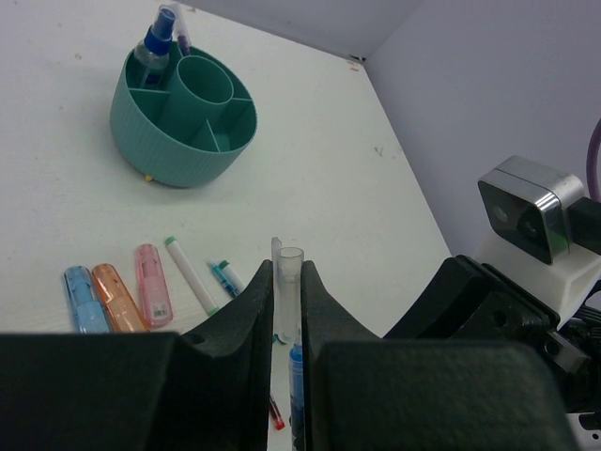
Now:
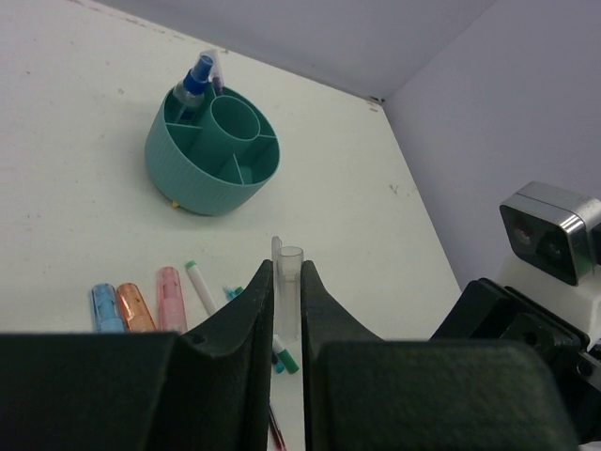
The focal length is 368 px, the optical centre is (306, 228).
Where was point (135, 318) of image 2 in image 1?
[114, 299]
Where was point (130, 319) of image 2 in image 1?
[108, 302]
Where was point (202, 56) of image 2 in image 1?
[162, 10]
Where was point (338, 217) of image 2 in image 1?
[323, 183]
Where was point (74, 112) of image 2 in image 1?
[25, 81]
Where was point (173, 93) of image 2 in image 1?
[134, 55]
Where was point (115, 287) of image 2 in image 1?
[90, 269]
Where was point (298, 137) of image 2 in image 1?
[276, 101]
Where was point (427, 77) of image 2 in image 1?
[409, 31]
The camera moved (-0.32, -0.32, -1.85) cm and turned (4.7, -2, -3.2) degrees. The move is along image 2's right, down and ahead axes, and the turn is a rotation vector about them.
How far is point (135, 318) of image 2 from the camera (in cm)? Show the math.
Same point in image 1: (114, 299)
Lens distortion: small
Corrected for the turn = (114, 299) rotated by (-4.7, 2, 3.2) degrees = (122, 319)
Disparity in x = 122 − 135 = -13 px
Pixels from centre = 122 − 306 = -184 px
Depth = (focal length × move right − pixels from centre × move ahead) ÷ disparity = (368 × (-0.32) − (-184) × (-1.85)) ÷ (-13) = (-117.76 − 340.4) ÷ (-13) = -458.16 ÷ (-13) = 35.2 cm
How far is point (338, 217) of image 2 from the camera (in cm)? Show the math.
Same point in image 1: (323, 183)
Lens distortion: small
Corrected for the turn = (323, 183) rotated by (-4.7, 2, 3.2) degrees = (337, 215)
Disparity in y = 215 − 217 = -2 px, too small to triangulate
Depth by eye ≈ 63.2 cm
